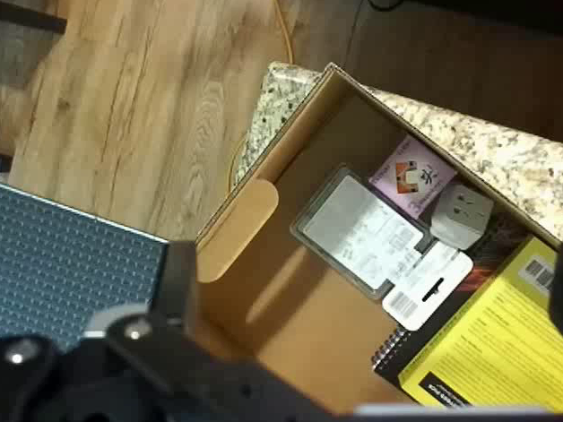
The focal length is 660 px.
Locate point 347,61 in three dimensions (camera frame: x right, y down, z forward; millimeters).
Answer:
(155, -357, 1566)

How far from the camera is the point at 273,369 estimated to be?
76.4 centimetres

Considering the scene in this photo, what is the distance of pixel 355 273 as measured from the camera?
0.714 meters

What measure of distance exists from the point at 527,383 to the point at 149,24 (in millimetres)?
1285

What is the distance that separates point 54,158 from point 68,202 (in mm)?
122

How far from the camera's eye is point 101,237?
5.215 ft

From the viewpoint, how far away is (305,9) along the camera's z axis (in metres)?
1.564

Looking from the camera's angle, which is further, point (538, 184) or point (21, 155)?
point (21, 155)

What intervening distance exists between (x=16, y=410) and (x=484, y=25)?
155.5 cm

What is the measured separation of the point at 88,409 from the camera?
11.1 cm

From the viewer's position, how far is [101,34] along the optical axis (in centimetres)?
165.0

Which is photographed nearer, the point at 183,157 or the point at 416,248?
the point at 416,248

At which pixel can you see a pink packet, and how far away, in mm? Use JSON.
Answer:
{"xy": [411, 173], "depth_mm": 648}

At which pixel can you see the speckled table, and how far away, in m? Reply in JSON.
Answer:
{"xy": [281, 98], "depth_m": 0.708}

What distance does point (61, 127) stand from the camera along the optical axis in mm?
1702

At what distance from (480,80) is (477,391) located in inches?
38.97

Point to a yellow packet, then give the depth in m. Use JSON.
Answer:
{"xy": [499, 336], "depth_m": 0.680}

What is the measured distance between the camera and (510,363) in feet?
2.235

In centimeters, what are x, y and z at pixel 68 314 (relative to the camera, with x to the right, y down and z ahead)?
(-53.4, 25.8, 162.8)

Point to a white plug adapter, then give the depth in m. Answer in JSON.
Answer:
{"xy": [461, 217], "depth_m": 0.658}

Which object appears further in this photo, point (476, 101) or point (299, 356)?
point (476, 101)
